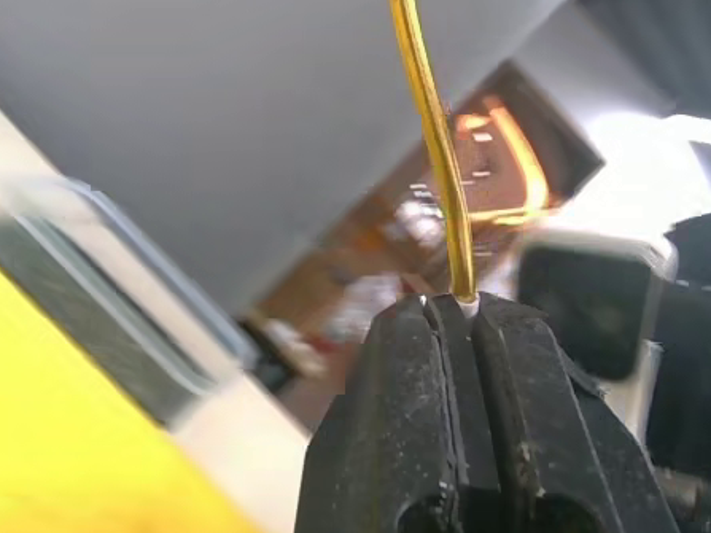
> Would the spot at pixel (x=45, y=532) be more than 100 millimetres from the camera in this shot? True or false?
True
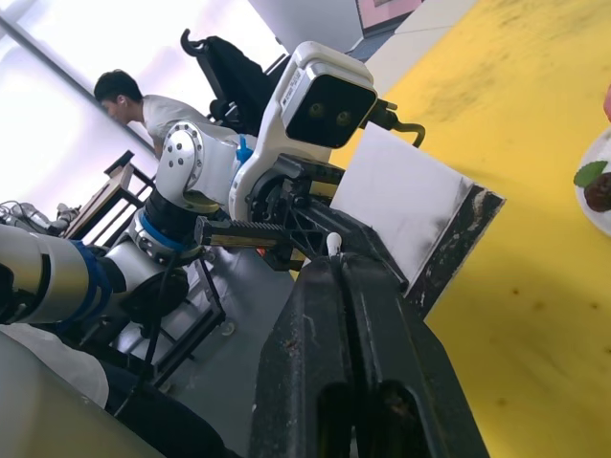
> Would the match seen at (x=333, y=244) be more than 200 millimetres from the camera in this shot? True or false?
False
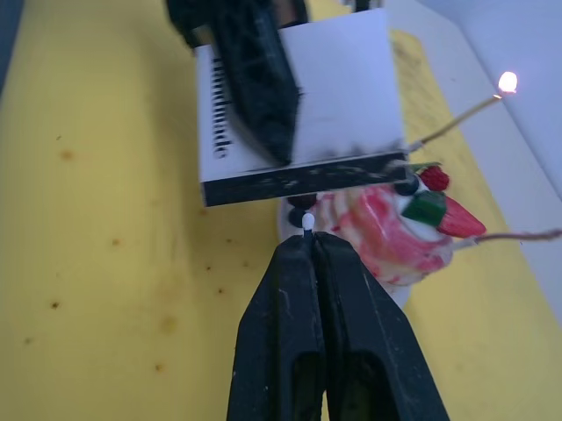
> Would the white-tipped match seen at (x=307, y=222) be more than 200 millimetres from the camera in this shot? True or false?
False
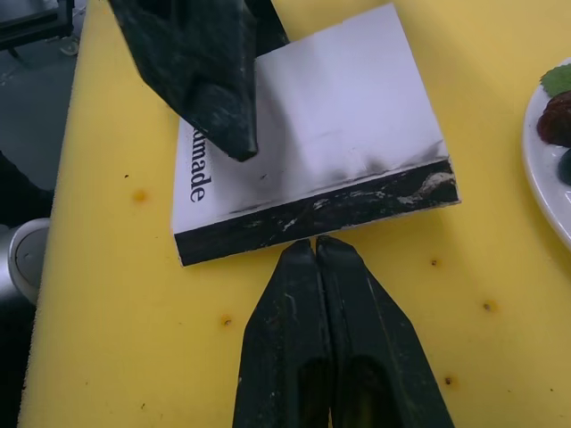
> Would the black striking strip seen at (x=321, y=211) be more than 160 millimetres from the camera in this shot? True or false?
False
